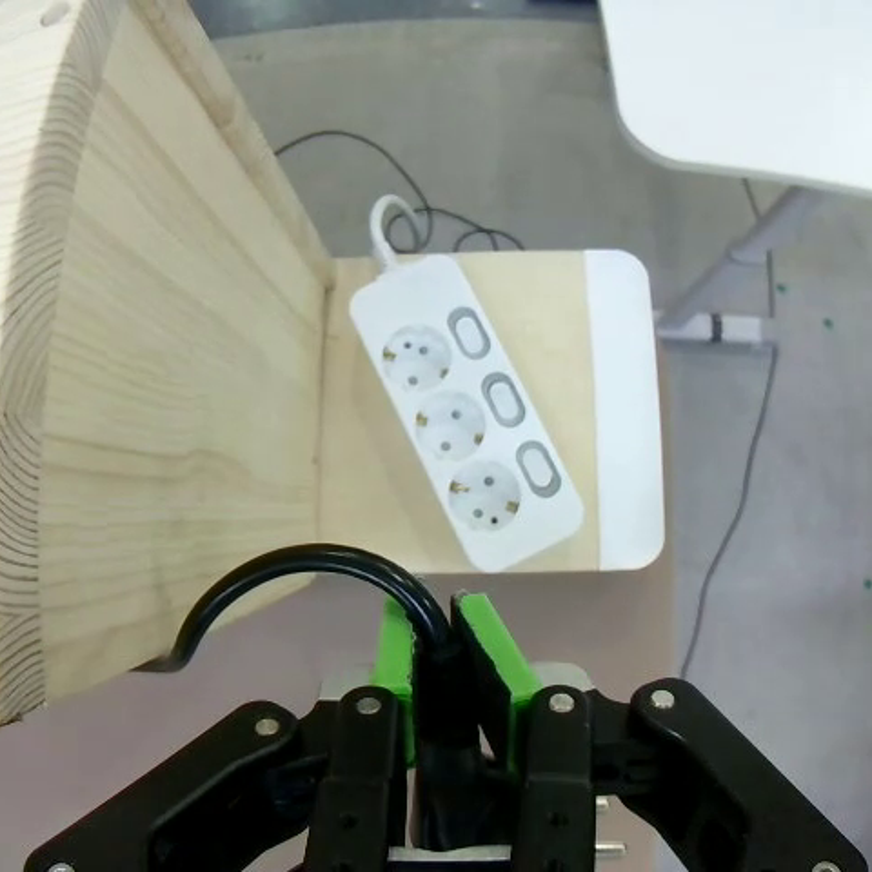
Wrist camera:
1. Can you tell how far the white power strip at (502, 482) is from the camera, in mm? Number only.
344
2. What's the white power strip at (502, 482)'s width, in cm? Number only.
6.6
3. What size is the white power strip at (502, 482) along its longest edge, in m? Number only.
0.174
